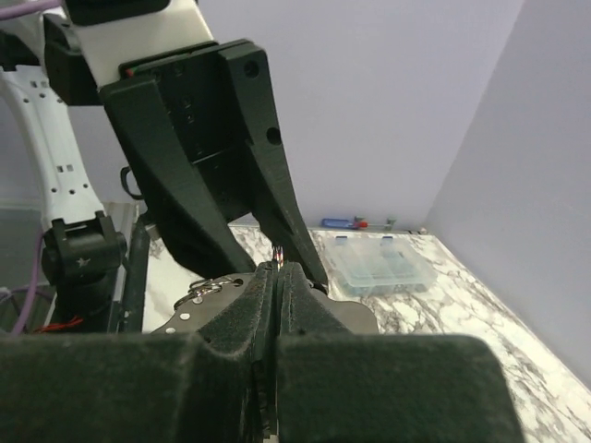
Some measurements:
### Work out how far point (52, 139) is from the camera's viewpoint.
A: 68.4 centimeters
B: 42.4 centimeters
B

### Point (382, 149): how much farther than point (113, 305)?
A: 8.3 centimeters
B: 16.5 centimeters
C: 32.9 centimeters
C

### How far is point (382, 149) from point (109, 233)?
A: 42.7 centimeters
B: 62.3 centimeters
B

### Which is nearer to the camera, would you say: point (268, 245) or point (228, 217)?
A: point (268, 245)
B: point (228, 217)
B

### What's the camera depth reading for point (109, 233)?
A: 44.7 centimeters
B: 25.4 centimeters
A

